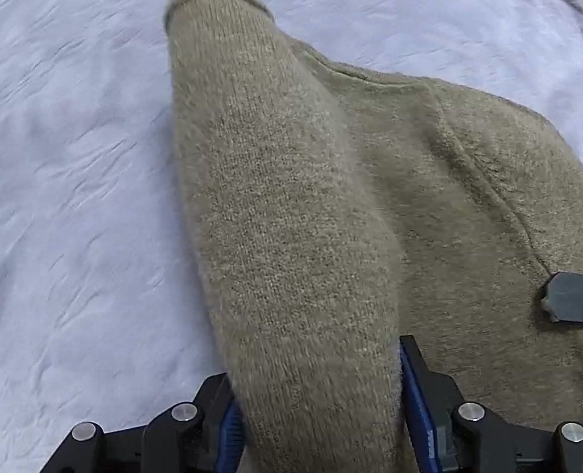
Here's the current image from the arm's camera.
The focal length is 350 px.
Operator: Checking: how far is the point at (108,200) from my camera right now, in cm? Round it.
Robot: 17 centimeters
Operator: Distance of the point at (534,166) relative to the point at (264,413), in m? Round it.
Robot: 0.18 meters
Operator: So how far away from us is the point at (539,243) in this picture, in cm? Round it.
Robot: 14 centimeters
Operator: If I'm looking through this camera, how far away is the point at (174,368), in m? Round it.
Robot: 0.15 meters
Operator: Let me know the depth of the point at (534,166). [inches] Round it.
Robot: 6 inches
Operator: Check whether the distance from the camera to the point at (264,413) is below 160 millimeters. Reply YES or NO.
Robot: YES
